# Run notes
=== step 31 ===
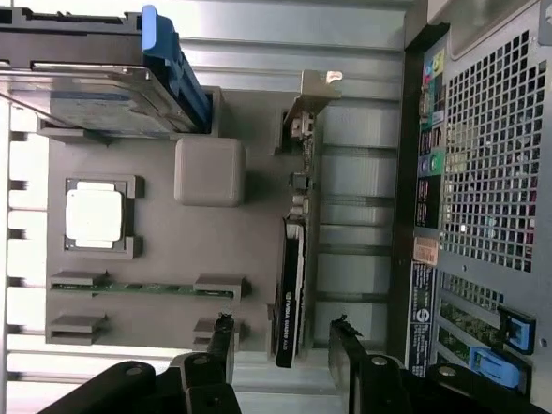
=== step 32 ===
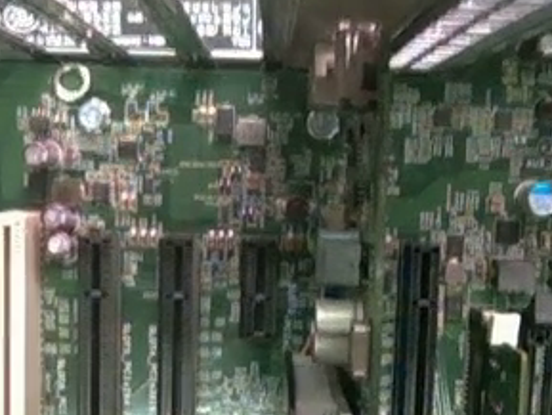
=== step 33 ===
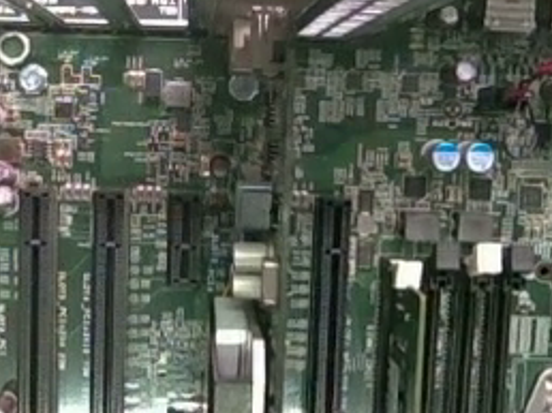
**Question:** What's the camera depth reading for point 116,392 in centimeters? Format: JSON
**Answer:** {"result_cm": 23.9}

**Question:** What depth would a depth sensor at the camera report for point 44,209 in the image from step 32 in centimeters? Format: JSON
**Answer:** {"result_cm": 19.0}

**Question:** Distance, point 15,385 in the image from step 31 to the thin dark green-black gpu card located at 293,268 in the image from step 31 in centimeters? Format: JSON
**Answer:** {"result_cm": 26.8}

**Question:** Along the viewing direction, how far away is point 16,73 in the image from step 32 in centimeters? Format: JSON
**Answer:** {"result_cm": 19.3}

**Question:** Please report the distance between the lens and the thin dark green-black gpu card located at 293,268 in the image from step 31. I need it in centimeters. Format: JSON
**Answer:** {"result_cm": 22.0}

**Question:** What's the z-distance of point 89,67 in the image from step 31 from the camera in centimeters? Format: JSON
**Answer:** {"result_cm": 14.4}

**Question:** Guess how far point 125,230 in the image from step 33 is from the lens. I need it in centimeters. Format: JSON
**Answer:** {"result_cm": 23.5}

